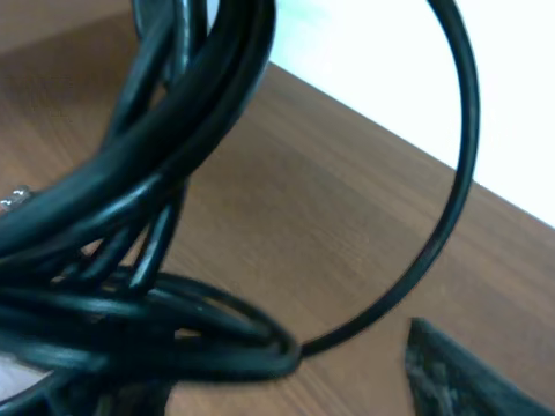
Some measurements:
The depth of the spot at pixel column 78, row 140 is 62 centimeters.
The image puts the spot at pixel column 496, row 336 at a depth of 42 centimeters.
The distance from the camera to the spot at pixel column 518, row 199 comes out to 53 centimeters.
The camera is separated from the spot at pixel column 541, row 356 by 40 centimeters.
The distance from the camera to the spot at pixel column 490, row 90 comes out to 47 centimeters.
